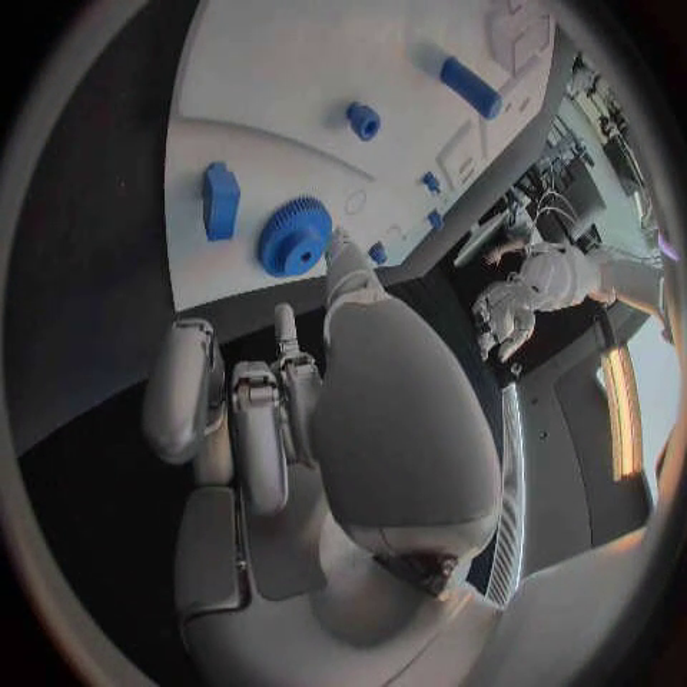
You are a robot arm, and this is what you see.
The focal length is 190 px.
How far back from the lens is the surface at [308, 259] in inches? Somewhere near 5.5 inches.
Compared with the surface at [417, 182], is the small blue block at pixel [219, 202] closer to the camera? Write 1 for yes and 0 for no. 1
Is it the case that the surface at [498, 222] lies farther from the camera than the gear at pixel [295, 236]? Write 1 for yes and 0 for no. 1
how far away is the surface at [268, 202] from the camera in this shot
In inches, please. Roughly 4.1 inches.
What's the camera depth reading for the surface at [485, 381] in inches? About 65.8 inches from the camera.
